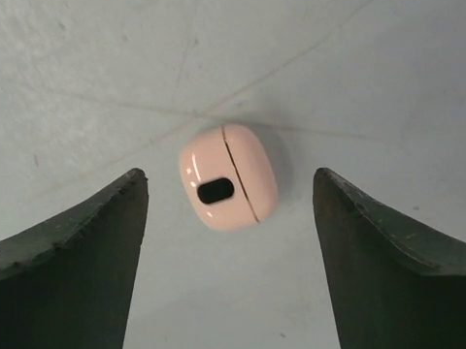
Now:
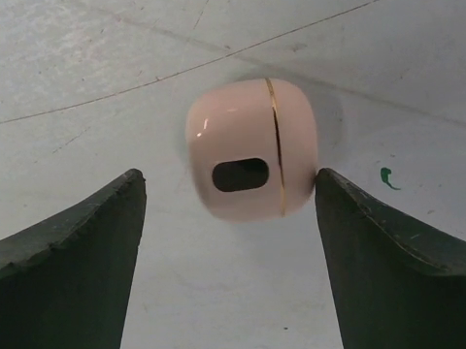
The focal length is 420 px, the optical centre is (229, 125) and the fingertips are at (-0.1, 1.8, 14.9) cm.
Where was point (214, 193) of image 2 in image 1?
[200, 207]
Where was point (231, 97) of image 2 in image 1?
[201, 140]
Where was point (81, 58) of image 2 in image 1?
[98, 136]
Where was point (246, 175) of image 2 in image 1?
[220, 190]
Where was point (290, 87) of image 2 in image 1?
[239, 128]
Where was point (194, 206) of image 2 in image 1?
[191, 233]
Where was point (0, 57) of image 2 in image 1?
[42, 144]
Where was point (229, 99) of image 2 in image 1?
[200, 142]
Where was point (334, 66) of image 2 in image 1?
[267, 112]
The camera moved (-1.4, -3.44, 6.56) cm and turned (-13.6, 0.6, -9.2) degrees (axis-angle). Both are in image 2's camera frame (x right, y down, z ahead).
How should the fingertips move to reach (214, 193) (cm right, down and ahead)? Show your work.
Same point in image 1: (200, 207)
Lens distortion: small
With the camera's turn undone = (200, 207) rotated by (13.6, -0.6, 9.2) degrees = (191, 101)
Shift in y = 101 − 193 = -92 px
Pixels from centre = 101 − 125 = -24 px
Depth = (focal length × move down − pixels from centre × move ahead) ÷ shift = (420 × (-3.44) − (-24) × 6.56) ÷ (-92) = (-1444.8 − (-157.44)) ÷ (-92) = -1287.36 ÷ (-92) = 14.0 cm
Right of the camera = (x − centre x) × depth ÷ focal length = (214 − 229) × 14.0 ÷ 420 = -0.5 cm
Down from the camera = (y − centre y) × depth ÷ focal length = (193 − 125) × 14.0 ÷ 420 = 2.3 cm
From the fingertips = (right, down, depth) − fingertips = (-0.5, 2.3, 14.0) − (-0.1, 1.8, 14.9) = (-0.4, 0.5, -0.9) cm
Between the fingers? yes
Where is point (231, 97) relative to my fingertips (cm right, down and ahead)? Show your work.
Same point in image 1: (201, 140)
Lens distortion: small
With the camera's turn undone = (201, 140) rotated by (13.6, -0.6, 9.2) degrees = (202, 34)
Shift in y = 34 − 97 = -63 px
Pixels from centre = 34 − 125 = -91 px
Depth = (focal length × move down − pixels from centre × move ahead) ÷ shift = (420 × (-3.44) − (-91) × 6.56) ÷ (-63) = (-1444.8 − (-596.96)) ÷ (-63) = -847.84 ÷ (-63) = 13.5 cm
Right of the camera = (x − centre x) × depth ÷ focal length = (231 − 229) × 13.5 ÷ 420 = 0.1 cm
Down from the camera = (y − centre y) × depth ÷ focal length = (97 − 125) × 13.5 ÷ 420 = -0.9 cm
From the fingertips = (right, down, depth) − fingertips = (0.1, -0.9, 13.5) − (-0.1, 1.8, 14.9) = (0.2, -2.7, -1.4) cm
Between the fingers? no
